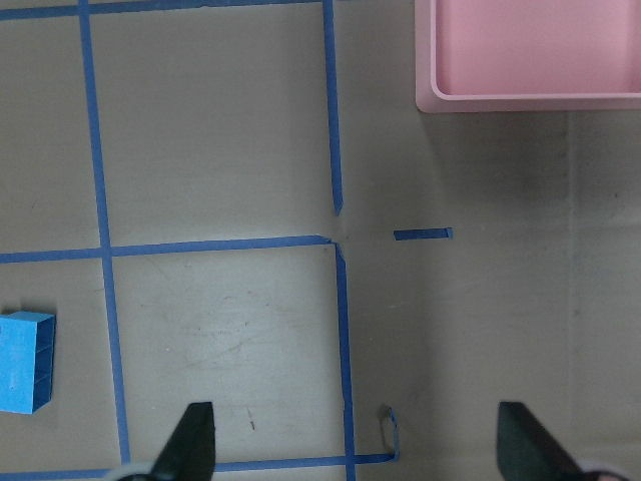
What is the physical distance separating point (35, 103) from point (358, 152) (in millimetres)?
326

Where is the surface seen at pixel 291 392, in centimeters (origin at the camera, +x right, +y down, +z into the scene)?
(-3.3, 15.8, 49.1)

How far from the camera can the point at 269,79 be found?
46.2 cm

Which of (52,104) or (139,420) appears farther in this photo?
(139,420)

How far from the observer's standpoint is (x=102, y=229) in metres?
0.475

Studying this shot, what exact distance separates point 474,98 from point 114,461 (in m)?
0.506

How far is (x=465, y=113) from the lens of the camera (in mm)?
465

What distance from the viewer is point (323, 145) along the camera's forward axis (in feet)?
1.536

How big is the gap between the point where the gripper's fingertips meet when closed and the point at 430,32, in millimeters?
322

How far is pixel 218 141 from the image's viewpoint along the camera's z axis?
467mm

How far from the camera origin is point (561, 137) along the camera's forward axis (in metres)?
0.468

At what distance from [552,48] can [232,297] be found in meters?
0.405

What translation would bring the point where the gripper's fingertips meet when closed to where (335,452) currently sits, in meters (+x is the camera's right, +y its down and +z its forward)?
(0.000, 0.167, 0.337)

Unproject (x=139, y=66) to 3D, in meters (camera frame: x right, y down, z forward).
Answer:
(-0.182, -0.174, 0.460)

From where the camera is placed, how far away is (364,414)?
0.494 metres

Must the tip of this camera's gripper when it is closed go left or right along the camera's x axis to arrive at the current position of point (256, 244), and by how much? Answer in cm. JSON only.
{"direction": "left", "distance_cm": 8.0}

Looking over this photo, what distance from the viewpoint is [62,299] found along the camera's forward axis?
18.93 inches

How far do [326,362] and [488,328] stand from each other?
0.173 m

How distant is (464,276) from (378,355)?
12.2 centimetres

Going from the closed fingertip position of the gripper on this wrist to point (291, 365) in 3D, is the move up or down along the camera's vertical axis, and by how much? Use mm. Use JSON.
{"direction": "down", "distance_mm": 72}

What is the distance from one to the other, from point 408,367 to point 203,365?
0.215m

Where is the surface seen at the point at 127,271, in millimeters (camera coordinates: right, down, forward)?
(-201, 29, 479)

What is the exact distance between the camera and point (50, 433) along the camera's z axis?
494 millimetres

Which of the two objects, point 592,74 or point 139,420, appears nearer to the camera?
point 592,74
